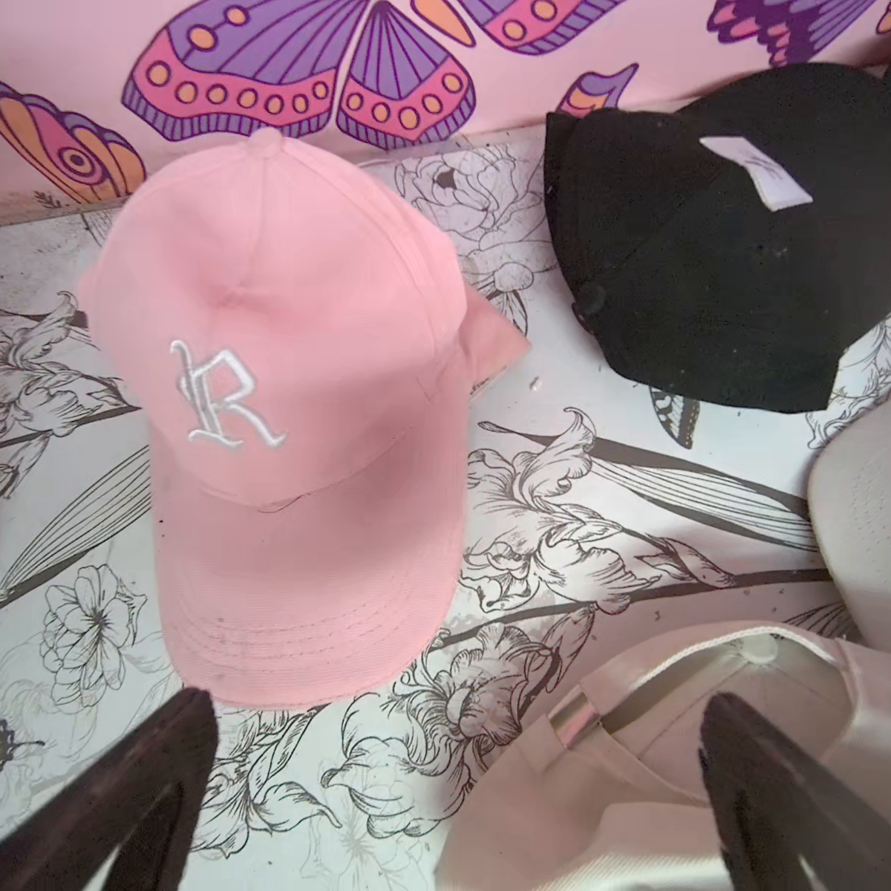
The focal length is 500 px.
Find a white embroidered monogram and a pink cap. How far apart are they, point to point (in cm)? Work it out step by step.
White embroidered monogram: at (194, 384), depth ≈ 18.1 cm
Pink cap: at (298, 335), depth ≈ 17.8 cm
Gap across the image ≈ 4.2 cm
Depth gap = 18.1 - 17.8 = 0.3 cm
Straight-line distance = √(gap across the image² + depth gap²) = √(4.2² + 0.3²) = 4.2 cm
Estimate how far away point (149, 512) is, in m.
0.273
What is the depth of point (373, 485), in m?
0.217
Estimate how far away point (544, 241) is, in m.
0.305
